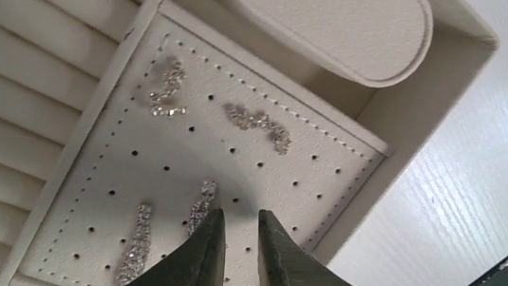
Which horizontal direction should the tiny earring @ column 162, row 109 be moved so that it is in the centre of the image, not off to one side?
right
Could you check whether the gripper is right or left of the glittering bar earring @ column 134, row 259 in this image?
right
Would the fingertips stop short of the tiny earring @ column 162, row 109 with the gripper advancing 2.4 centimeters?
no
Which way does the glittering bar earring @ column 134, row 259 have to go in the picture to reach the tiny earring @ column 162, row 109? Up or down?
up
